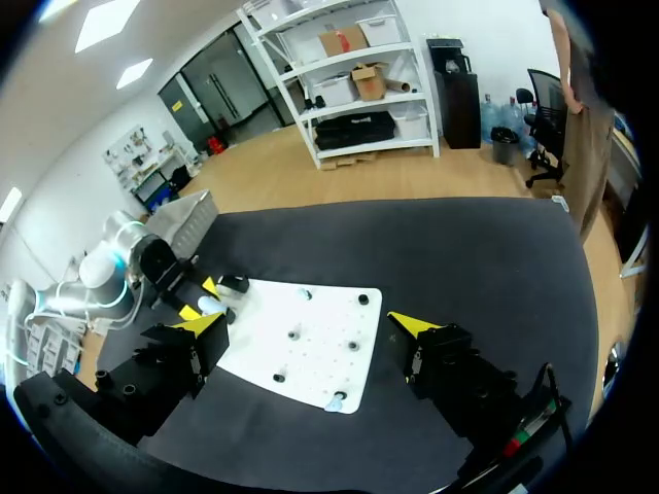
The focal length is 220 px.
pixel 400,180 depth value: 5.0 feet
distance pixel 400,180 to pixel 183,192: 11.7 feet
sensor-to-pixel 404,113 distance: 4.9 feet
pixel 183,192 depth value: 11.1 feet
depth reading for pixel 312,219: 1.4 feet
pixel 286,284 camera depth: 1.1 feet
